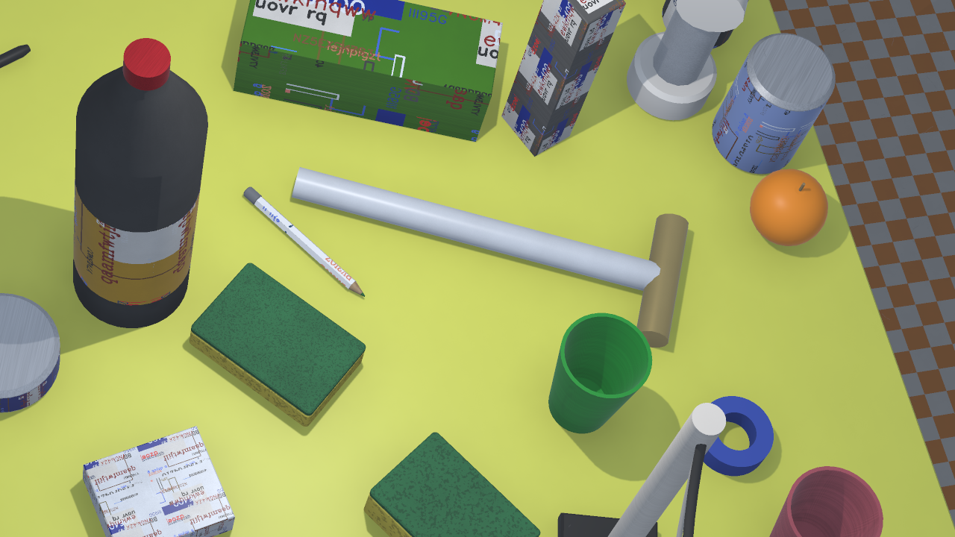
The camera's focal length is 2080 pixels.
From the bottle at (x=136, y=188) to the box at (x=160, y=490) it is 0.24 m.
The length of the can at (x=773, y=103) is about 0.12 m.
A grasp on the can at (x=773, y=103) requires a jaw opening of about 0.07 m.
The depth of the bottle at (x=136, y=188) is 1.40 m.
